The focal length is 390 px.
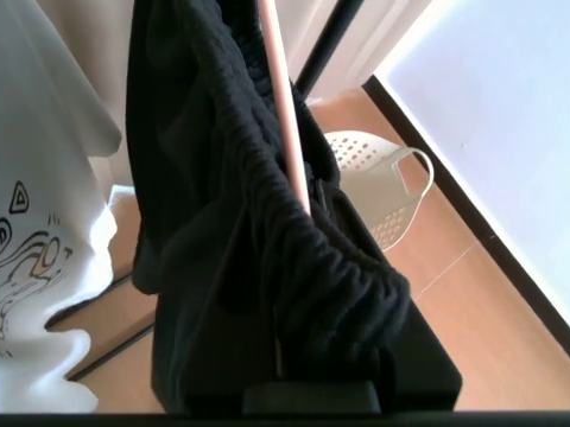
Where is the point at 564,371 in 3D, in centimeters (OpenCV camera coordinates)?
(102.1, 58.1, 143.6)

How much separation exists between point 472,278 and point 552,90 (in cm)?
71.2

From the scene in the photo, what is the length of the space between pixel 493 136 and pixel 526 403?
0.939 metres

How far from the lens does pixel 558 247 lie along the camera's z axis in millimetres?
1346

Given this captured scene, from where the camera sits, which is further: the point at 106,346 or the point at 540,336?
the point at 540,336

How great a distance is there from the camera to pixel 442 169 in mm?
1567

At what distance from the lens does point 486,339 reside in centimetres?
141.7

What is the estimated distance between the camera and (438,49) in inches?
52.97

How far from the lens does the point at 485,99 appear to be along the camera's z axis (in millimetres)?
1309

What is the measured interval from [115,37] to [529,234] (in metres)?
1.451

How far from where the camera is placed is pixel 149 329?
43.90 inches

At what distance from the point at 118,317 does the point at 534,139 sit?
1.403 metres

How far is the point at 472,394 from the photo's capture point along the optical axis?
131.9cm

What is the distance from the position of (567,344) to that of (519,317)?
182 mm

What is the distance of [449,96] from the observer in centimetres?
140.4

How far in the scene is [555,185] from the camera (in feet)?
4.136

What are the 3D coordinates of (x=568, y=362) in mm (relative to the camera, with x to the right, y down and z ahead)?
(1047, 553, 1455)

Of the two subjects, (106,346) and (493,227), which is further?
(493,227)

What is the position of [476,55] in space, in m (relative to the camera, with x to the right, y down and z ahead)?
(0.619, -0.514, 1.264)

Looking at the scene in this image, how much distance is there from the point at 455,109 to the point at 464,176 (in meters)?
0.264
